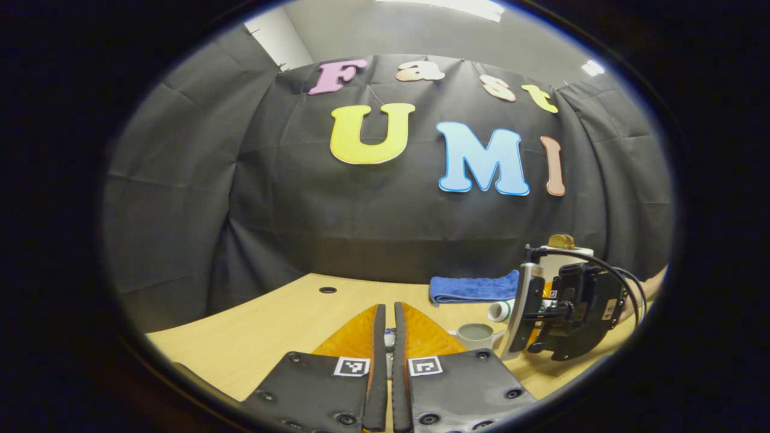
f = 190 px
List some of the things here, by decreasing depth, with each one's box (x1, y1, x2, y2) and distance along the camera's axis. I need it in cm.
- yellow letter U: [330, 103, 415, 164], 67.7 cm
- blue letter M: [436, 121, 529, 195], 64.7 cm
- blue towel: [429, 269, 519, 307], 55.4 cm
- white cup: [448, 323, 506, 351], 24.8 cm

